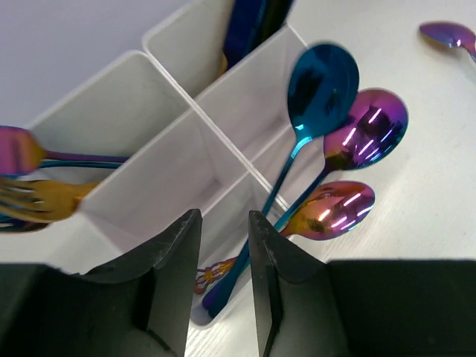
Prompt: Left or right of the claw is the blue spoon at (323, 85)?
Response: Right for the blue spoon at (323, 85).

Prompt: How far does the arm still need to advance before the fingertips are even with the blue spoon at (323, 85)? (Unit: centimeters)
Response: Roughly 5.9 cm ahead of the tips.

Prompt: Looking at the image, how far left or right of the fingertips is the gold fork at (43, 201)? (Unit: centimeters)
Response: I'd say 9.1 cm to the left.

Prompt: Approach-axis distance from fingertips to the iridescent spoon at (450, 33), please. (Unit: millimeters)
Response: About 247 mm along the axis.

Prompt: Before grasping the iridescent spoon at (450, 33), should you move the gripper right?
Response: Yes

